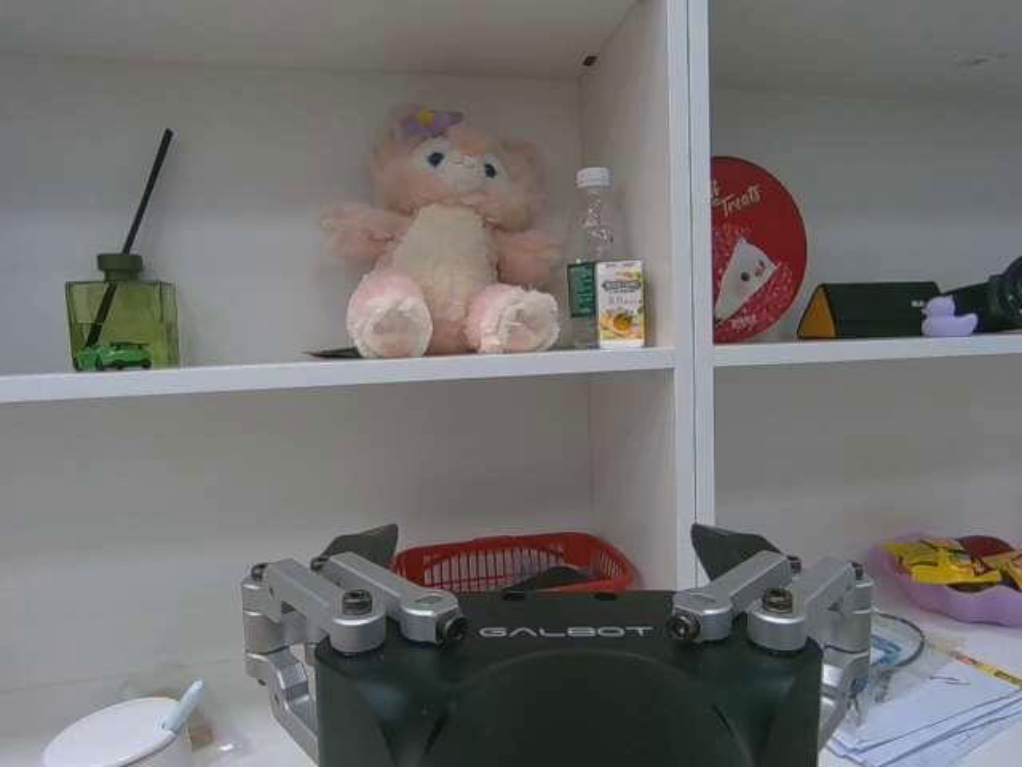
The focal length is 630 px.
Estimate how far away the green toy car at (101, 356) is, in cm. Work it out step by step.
Actual span: about 5.7 cm
Endpoints: (75, 356), (149, 356)
Span in pixels = 149 - 75 = 74 px
Depth = focal length * actual span / span in pixels = 630 * 5.7 / 74 = 48.5 cm
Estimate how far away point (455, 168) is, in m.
0.636
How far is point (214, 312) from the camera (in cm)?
69.3
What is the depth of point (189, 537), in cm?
70.3
